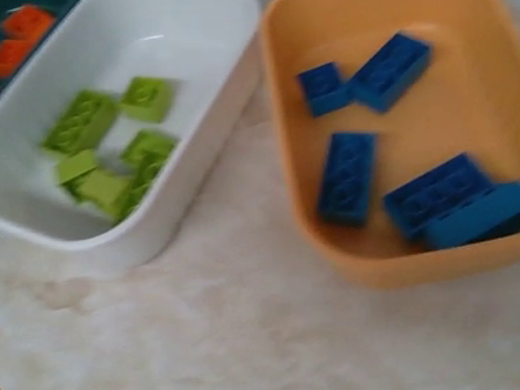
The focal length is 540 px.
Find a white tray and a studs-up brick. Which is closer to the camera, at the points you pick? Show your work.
White tray: at (178, 28), depth ≈ 47.0 cm
Studs-up brick: at (344, 197), depth ≈ 36.0 cm
Comparison: 36.0 < 47.0
Closer to the camera: studs-up brick
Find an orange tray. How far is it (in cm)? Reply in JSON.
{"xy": [484, 101], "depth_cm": 39.3}
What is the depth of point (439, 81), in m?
0.41
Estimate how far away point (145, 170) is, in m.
0.39
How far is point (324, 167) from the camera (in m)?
0.37
